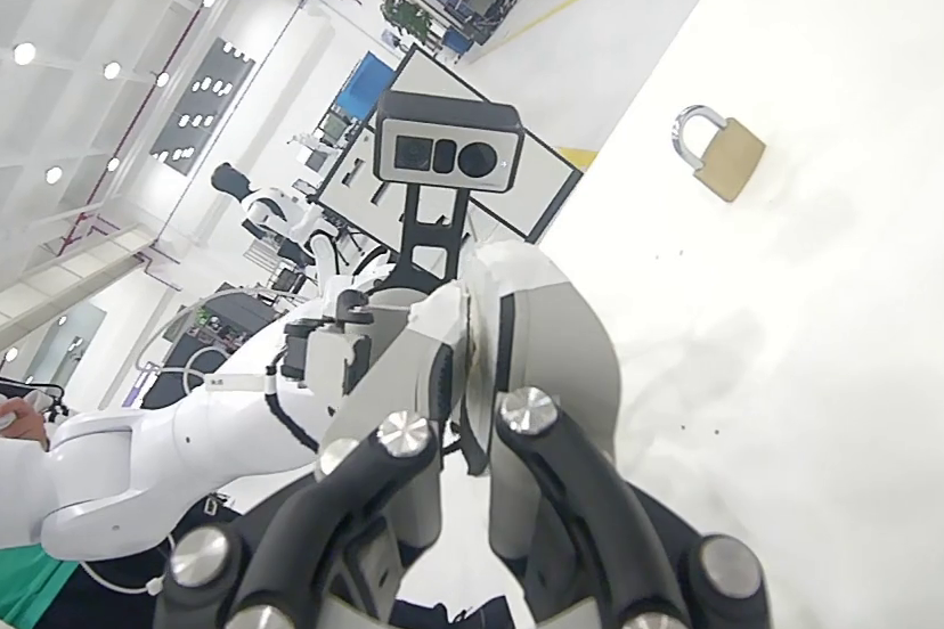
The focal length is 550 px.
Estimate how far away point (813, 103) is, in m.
0.347
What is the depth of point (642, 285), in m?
0.401
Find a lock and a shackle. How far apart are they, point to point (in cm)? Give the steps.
Lock: pixel (727, 163), depth ≈ 36.1 cm
Shackle: pixel (684, 115), depth ≈ 35.9 cm
Offset in the image plane ≈ 4.2 cm
Depth offset = 36.1 − 35.9 = 0.2 cm
Straight-line distance = √(offset in the image plane² + depth offset²) = √(4.2² + 0.2²) = 4.2 cm
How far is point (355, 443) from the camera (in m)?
0.083
